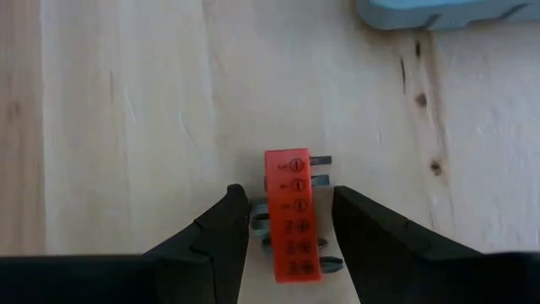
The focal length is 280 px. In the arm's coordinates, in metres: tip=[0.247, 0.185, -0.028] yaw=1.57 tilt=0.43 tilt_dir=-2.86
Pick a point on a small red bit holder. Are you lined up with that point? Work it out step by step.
Small red bit holder: pixel (293, 214)
Spot straight below the gripper: (297, 199)
Offset right in the picture ~ -0.001 m
Offset up in the picture ~ -0.004 m
Picture right, in the arm's axes = (cos(yaw), sin(yaw)) = (cos(1.57), sin(1.57)) = (0.001, 1.000)
Picture up, in the arm's axes = (-sin(yaw), cos(yaw)) = (-1.000, 0.001)
Move = offset right * picture right + offset up * picture up = -0.001 * (0.001, 1.000) + (-0.004) * (-1.000, 0.001) = (0.004, -0.001) m
New position = tip + move = (0.247, 0.185) + (0.004, -0.001) = (0.251, 0.184) m
Distance to move = sqrt(0.004**2 + (-0.001)**2) = 0.004 m
Lined up (within 0.02 m)? 0.004 < 0.02, so yes
